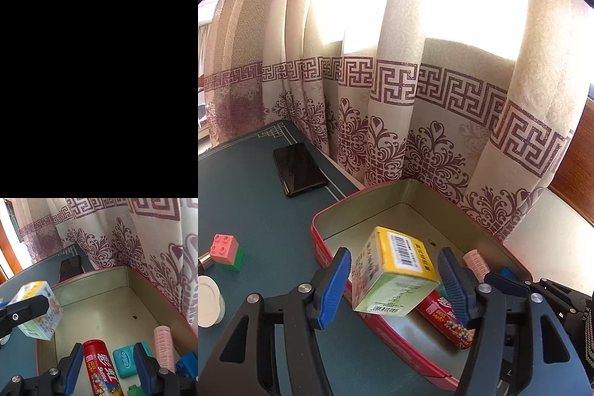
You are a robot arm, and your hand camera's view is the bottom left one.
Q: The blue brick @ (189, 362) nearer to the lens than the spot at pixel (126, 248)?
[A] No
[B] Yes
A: [B] Yes
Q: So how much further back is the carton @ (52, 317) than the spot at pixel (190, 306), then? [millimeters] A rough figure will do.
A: 24 mm
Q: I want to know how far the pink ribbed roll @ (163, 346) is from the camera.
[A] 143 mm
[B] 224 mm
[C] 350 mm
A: [A] 143 mm
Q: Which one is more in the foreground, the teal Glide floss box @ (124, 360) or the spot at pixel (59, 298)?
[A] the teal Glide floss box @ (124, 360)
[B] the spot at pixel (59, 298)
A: [A] the teal Glide floss box @ (124, 360)
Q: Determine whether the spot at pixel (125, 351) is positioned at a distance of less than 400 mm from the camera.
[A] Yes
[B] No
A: [A] Yes
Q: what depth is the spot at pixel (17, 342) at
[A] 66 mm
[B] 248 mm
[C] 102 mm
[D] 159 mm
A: [B] 248 mm
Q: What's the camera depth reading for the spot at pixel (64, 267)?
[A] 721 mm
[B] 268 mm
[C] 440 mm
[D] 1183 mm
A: [C] 440 mm
